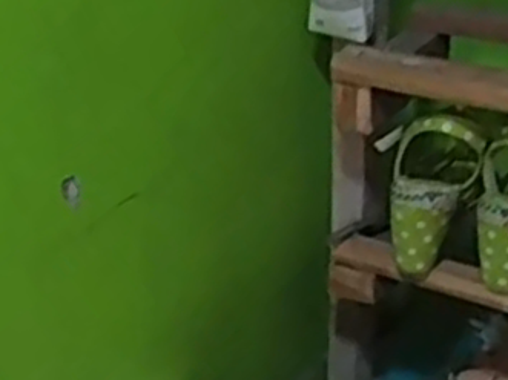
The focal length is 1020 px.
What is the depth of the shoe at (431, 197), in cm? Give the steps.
Opposite edges: (451, 114), (411, 280)
Real size across the view ≈ 15.8 cm
Size in pixels = √((451 − 411)² + (280 − 114)²) = 171 px
Distance from the camera = focal length × real size / size in pixels = 1020 × 15.8 / 171 = 94.2 cm
